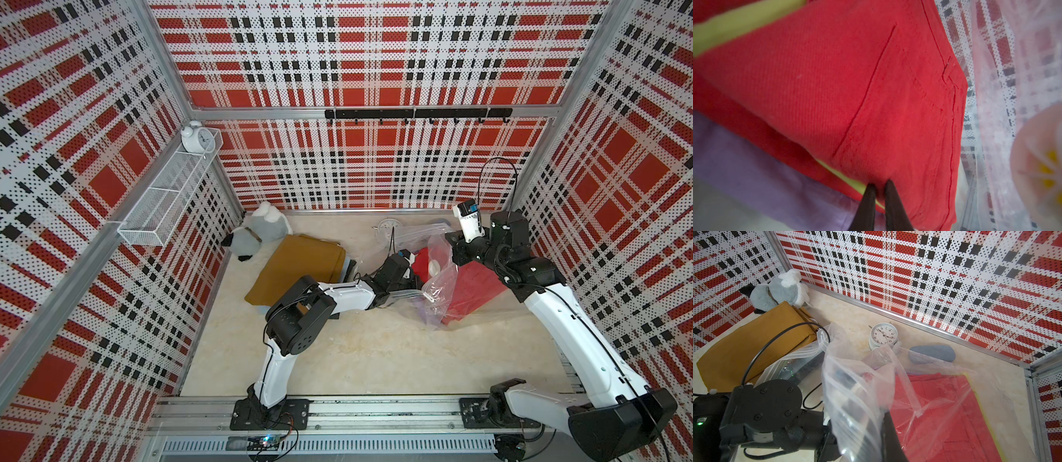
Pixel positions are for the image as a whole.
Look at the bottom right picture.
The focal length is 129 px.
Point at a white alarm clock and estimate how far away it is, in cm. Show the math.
Position in the image: (884, 335)
Opposite edges: (868, 338), (897, 331)
Size in the image = √((897 - 868)² + (338 - 331)²) = 30 px
Actual size ≈ 11.1 cm
Distance = focal length · actual size / size in the image = 129 · 11.1 / 30 = 47.7 cm
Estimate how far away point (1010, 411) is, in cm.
38.9
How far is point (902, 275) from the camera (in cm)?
48.6
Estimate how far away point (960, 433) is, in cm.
28.7
